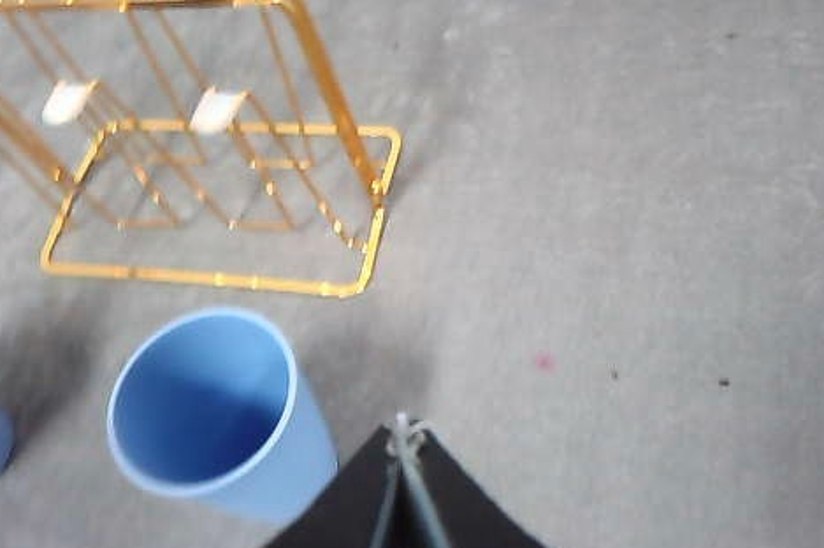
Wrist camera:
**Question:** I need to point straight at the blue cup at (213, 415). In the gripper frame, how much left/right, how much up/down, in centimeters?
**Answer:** Left by 9.6 cm; down by 12.7 cm

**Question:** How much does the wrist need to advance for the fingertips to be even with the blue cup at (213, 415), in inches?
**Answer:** 9.0 in

